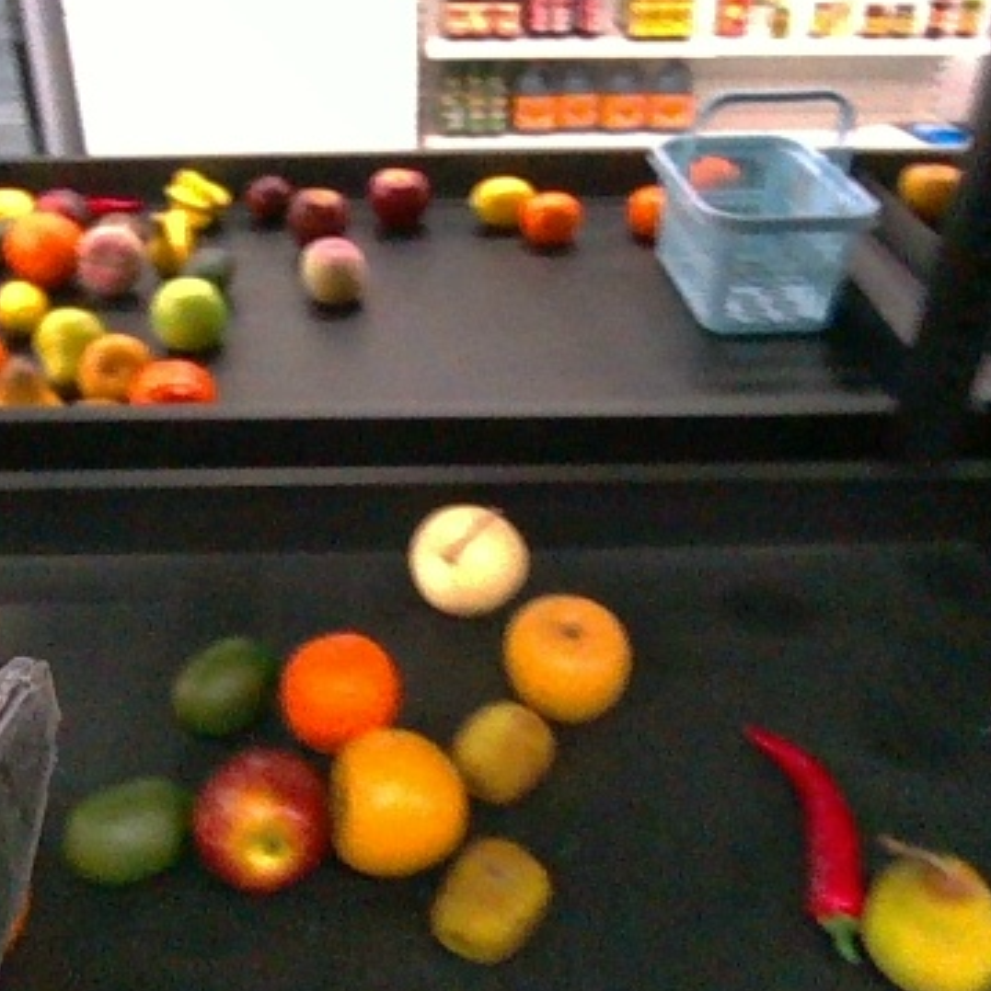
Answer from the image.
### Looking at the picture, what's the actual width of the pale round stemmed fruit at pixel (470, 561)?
100 millimeters

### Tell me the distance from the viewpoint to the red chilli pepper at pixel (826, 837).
706 millimeters

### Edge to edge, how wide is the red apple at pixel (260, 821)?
84 millimeters

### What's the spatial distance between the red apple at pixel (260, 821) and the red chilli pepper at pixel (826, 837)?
362 millimeters

